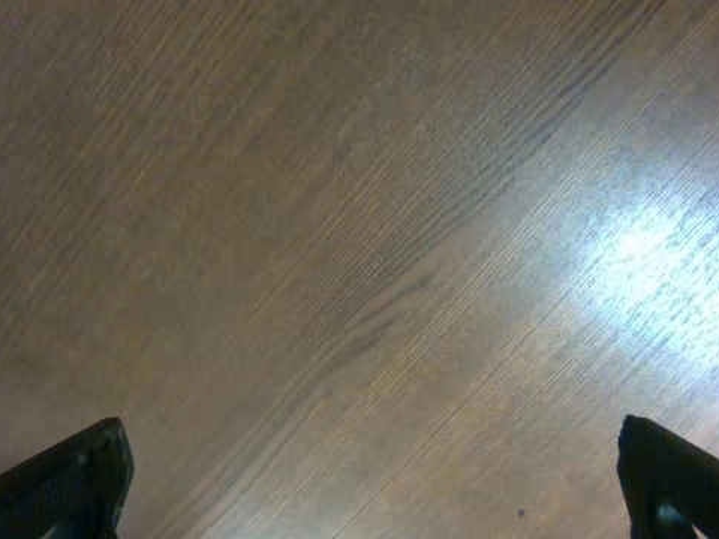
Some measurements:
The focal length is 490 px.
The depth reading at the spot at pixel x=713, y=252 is 301 mm.
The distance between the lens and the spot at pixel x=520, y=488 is 332 mm.
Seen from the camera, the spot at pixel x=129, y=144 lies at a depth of 271 mm.
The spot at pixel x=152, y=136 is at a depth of 270 mm.
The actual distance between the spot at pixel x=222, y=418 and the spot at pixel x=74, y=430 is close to 94 mm.
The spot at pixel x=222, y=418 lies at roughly 311 mm from the camera.
